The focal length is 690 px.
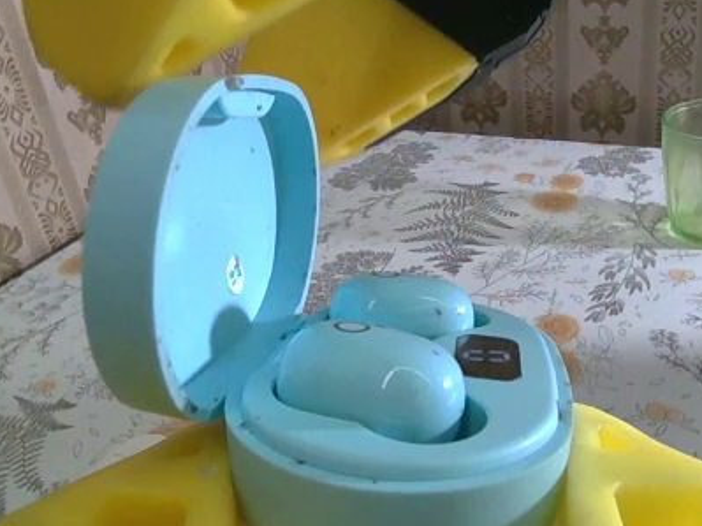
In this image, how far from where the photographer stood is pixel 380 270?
1.735ft

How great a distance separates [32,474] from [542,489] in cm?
39.5

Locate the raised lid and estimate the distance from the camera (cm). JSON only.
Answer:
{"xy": [196, 245], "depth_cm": 9.0}

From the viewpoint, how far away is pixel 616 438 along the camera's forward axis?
0.080 metres

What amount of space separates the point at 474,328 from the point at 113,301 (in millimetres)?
56

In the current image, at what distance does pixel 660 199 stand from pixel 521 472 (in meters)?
0.553

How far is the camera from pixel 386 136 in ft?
0.562

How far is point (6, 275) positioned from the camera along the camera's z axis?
613mm

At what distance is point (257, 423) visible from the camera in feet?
0.233

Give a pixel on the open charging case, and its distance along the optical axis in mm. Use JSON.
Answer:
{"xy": [405, 509], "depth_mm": 63}

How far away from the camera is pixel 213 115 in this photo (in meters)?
0.082

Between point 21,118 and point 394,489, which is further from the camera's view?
point 21,118

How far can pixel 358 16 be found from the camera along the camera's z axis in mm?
160

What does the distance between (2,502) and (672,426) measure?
35.6 cm

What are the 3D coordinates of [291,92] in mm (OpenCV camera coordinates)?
(-8, -24, 94)

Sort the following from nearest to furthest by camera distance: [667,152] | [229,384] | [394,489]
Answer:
1. [394,489]
2. [229,384]
3. [667,152]

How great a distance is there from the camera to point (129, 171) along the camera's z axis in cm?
6.5

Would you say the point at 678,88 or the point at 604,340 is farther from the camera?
the point at 678,88

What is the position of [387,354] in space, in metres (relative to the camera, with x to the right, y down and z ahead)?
(0.004, 0.010, 0.073)
